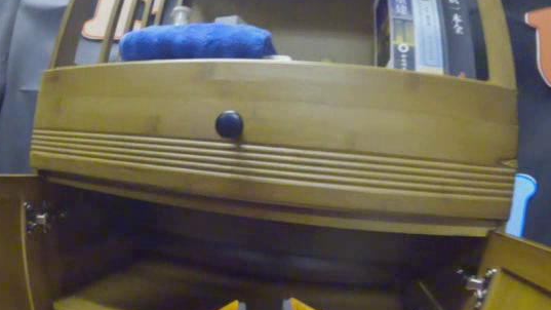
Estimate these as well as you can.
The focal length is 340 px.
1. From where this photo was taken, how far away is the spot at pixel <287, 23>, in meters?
approximately 0.619 meters
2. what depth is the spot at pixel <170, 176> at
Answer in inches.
approximately 10.8 inches
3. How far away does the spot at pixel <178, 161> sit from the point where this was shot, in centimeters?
approximately 27.5 centimeters
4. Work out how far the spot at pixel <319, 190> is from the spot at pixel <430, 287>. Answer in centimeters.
approximately 27.3 centimeters
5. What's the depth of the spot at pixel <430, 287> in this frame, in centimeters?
approximately 37.6 centimeters
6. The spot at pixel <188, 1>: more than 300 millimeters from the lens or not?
yes
